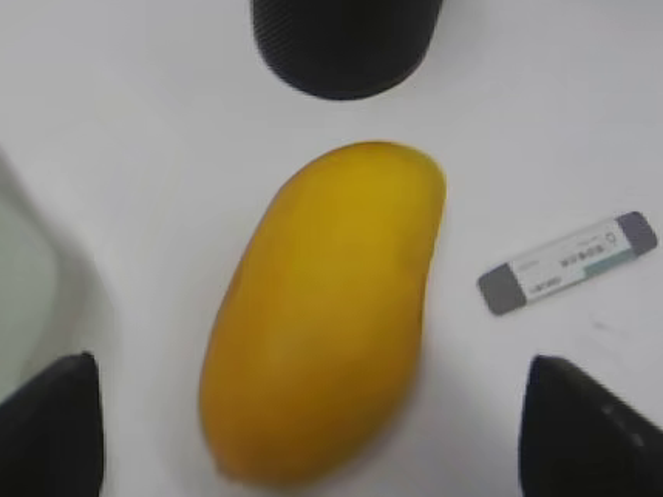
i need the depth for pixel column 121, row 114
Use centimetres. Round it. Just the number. 30
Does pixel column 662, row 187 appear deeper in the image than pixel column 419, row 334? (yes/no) Yes.
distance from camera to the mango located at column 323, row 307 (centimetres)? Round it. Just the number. 23
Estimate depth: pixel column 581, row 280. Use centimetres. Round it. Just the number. 28
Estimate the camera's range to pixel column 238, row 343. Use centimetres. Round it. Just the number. 23
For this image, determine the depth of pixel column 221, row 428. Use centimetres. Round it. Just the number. 23
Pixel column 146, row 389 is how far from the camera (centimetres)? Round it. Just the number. 27
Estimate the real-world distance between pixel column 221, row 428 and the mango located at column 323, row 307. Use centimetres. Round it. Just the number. 5
